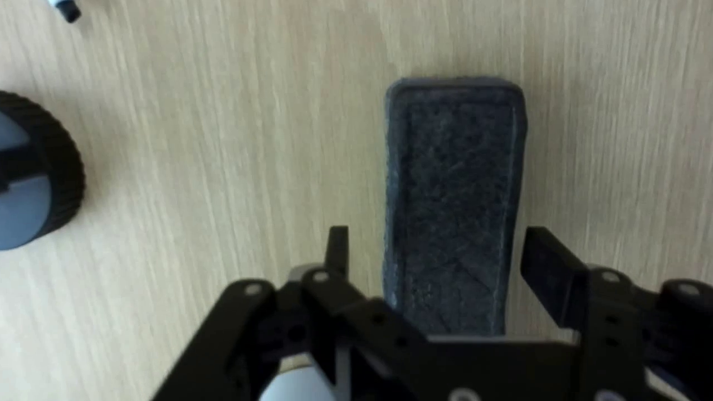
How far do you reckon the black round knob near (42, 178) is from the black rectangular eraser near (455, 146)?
Roughly 0.166 m in a straight line.

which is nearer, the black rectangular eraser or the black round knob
The nearer one is the black rectangular eraser.

